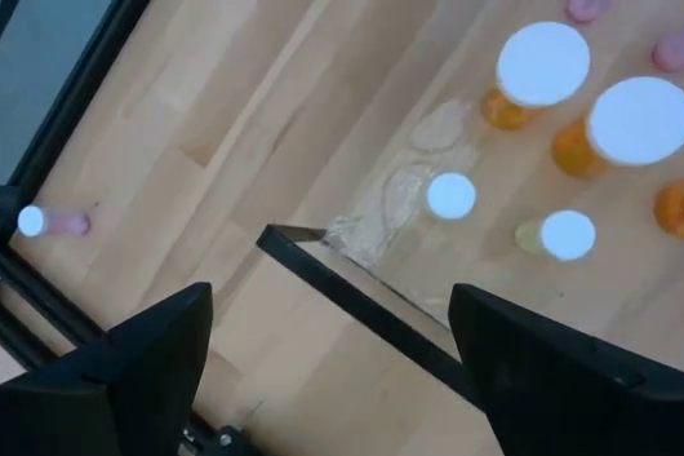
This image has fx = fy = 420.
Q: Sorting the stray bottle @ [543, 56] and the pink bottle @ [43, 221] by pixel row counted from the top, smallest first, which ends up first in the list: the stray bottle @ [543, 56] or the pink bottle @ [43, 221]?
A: the stray bottle
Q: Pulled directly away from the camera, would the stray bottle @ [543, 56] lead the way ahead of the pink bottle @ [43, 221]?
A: no
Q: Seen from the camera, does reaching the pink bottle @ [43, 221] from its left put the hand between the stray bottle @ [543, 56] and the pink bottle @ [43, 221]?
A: no
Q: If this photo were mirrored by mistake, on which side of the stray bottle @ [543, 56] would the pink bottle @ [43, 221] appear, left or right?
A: right
